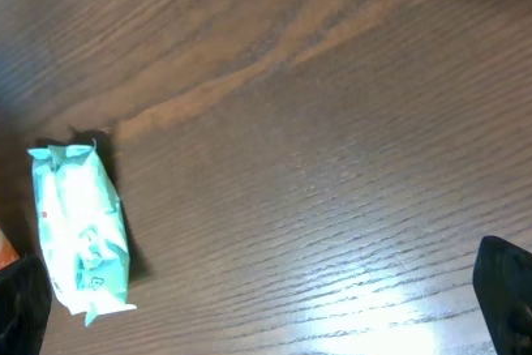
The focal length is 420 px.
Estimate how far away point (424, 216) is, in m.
0.23
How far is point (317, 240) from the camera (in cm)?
25.7
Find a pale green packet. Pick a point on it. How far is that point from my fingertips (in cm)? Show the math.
Where the fingertips would meet: at (249, 283), depth ≈ 9.5 cm
Pale green packet: at (76, 196), depth ≈ 29.3 cm
Ahead = object depth − fingertip depth = 29.3 − 9.5 = 19.8 cm
Right of the fingertips ≈ -12.0 cm
Down from the fingertips ≈ 1.3 cm
Straight-line distance = √(ahead² + right² + down²) = √(19.8² + (-12.0)² + 1.3²) = 23.2 cm
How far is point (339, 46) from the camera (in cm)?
24.5
